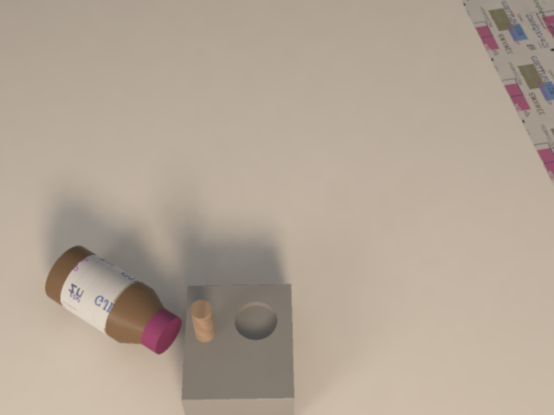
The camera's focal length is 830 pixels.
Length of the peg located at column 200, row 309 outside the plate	3 centimeters
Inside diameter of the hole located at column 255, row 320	3 centimeters
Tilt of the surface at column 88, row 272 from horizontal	3 degrees
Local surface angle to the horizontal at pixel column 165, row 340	90 degrees
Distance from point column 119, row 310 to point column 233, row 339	8 centimeters
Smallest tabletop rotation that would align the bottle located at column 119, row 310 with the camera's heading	56 degrees
